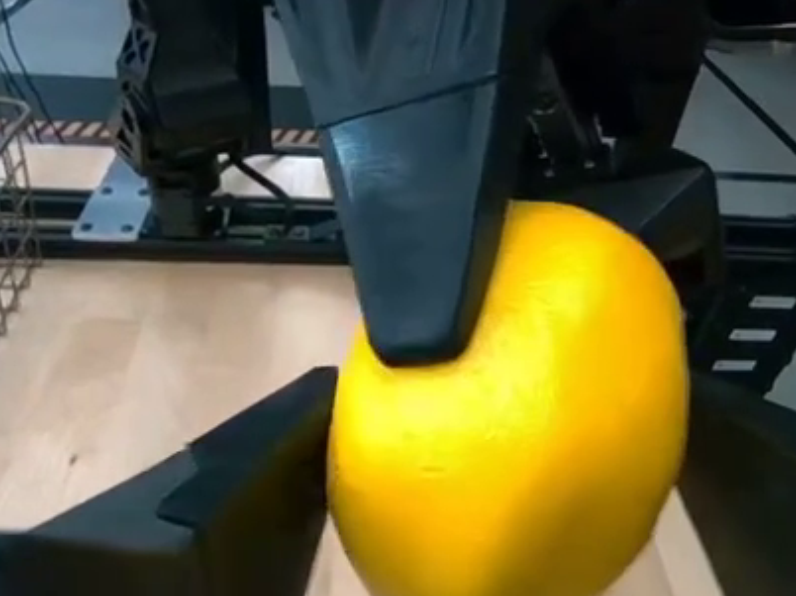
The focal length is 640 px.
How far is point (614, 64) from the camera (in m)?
0.143
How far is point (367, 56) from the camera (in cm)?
9.2
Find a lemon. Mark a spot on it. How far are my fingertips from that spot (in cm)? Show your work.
Where the fingertips would meet: pixel (498, 408), depth ≈ 11.0 cm
Lemon: pixel (505, 450), depth ≈ 7.4 cm
Ahead = object depth − fingertip depth = 7.4 − 11.0 = -3.6 cm
Right of the fingertips ≈ -0.2 cm
Down from the fingertips ≈ -0.1 cm
Distance = √(ahead² + right² + down²) = √((-3.6)² + (-0.2)² + (-0.1)²) = 3.6 cm
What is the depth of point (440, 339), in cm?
7.7
